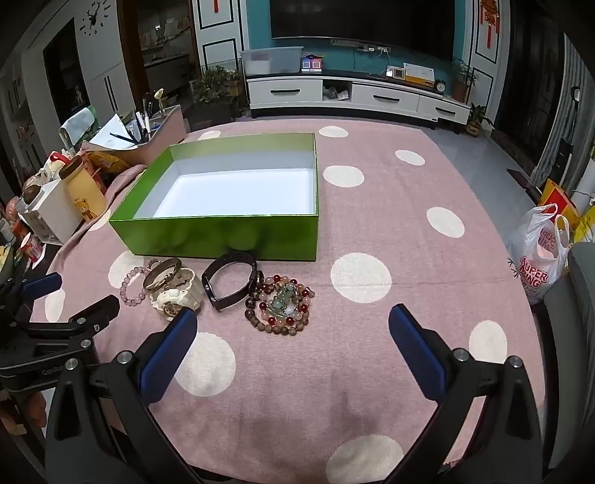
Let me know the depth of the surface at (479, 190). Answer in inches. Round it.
43
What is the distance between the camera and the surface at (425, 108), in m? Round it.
1.51
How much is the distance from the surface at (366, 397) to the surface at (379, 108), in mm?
2010
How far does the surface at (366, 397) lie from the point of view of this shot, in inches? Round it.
7
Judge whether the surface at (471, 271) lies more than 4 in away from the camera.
yes
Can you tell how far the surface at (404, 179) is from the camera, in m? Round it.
0.38
